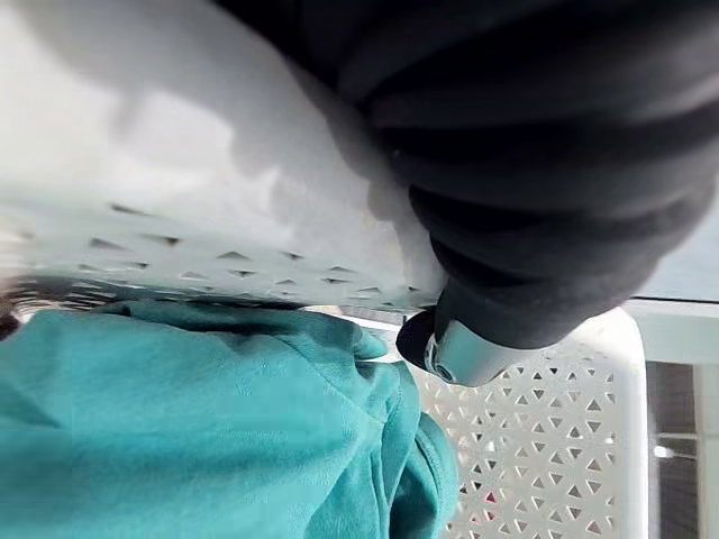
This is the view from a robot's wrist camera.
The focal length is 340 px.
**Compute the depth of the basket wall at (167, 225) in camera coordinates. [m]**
Depth: 0.055m.

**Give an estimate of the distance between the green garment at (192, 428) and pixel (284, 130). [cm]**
Around 7.5cm.

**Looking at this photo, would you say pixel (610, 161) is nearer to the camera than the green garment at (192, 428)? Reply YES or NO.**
YES.

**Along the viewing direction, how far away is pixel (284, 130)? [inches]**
I'd estimate 2.0in.

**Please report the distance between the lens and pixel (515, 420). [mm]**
Close to 209mm.

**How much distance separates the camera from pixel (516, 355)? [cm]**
Close to 9.0cm.

